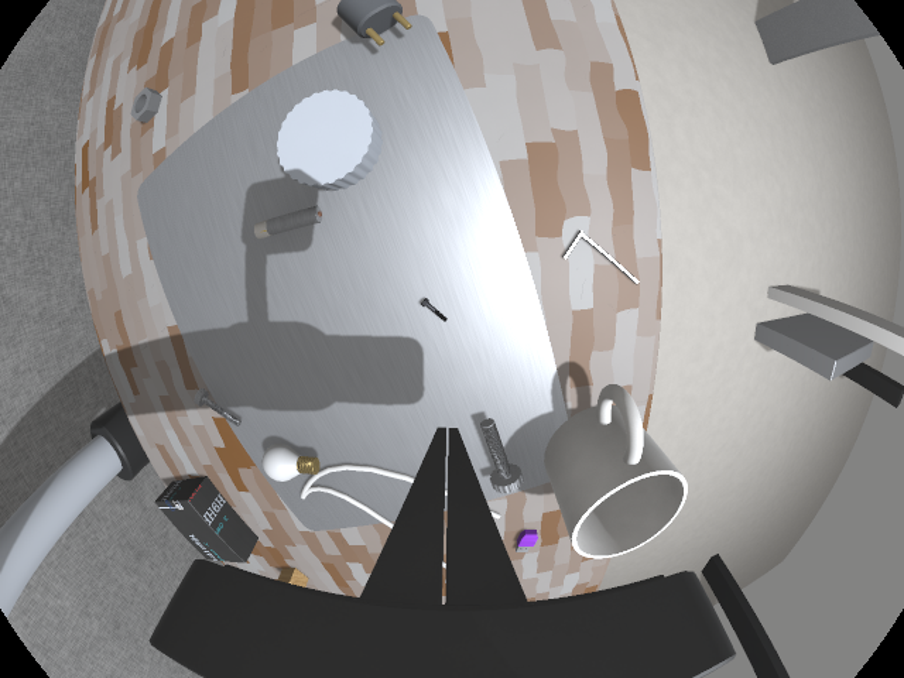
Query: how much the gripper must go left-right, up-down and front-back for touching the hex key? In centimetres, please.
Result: right: 9.3 cm, then up: 7.6 cm, then forward: 7.4 cm
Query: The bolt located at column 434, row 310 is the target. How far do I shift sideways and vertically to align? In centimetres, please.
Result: left: 0.9 cm, then up: 3.8 cm
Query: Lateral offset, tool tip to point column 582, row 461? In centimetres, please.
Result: right: 8.2 cm
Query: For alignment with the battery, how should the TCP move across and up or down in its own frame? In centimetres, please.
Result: left: 9.4 cm, then up: 9.4 cm
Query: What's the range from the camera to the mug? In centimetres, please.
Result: 16.4 cm
